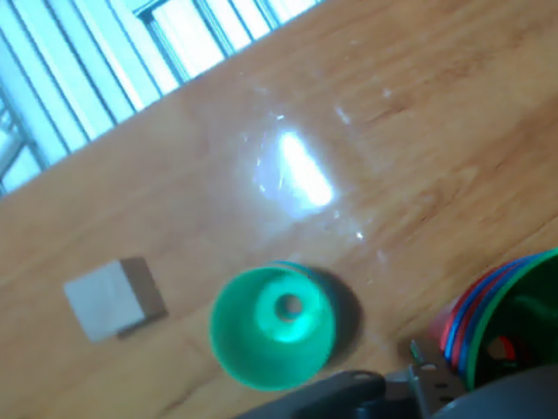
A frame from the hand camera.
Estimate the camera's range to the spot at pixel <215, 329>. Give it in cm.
about 40.1 cm
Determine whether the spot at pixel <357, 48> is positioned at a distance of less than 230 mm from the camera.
no
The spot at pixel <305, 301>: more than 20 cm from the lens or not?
yes
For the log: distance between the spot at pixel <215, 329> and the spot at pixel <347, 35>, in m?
about 0.272 m
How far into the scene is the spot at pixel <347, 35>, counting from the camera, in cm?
about 52.8 cm
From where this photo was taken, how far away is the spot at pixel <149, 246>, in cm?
about 54.7 cm
